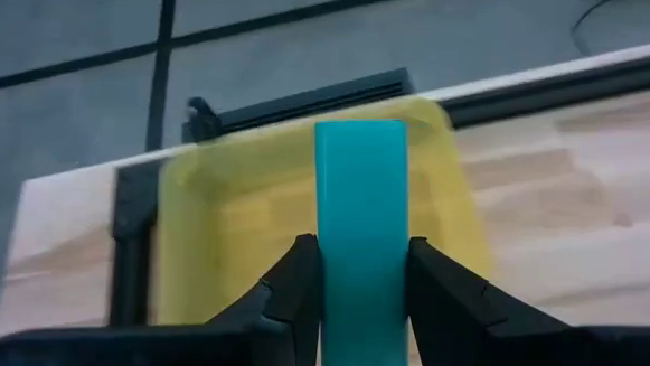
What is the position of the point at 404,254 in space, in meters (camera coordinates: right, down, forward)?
(0.020, 0.018, 0.092)

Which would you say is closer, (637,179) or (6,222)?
(637,179)

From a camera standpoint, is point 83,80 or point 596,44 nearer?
point 596,44

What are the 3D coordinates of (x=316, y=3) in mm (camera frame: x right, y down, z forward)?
(-37, -755, 1537)

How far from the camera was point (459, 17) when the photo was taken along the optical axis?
4.499 feet

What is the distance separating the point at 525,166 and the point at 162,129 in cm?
143.2

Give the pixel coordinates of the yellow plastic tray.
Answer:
[239, 208]

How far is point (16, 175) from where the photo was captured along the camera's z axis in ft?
4.961

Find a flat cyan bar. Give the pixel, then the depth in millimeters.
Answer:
[360,218], 92 millimeters

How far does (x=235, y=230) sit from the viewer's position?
0.289 metres

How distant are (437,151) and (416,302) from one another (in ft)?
0.553

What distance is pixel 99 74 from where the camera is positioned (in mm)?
1638

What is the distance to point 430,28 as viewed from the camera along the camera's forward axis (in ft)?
4.521

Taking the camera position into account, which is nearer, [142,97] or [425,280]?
[425,280]

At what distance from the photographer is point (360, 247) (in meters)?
0.092

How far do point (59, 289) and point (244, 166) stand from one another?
18.8 centimetres

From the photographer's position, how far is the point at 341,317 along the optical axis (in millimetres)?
92

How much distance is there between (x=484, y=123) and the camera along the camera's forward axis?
0.931 ft

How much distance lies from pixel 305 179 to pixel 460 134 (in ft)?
0.418
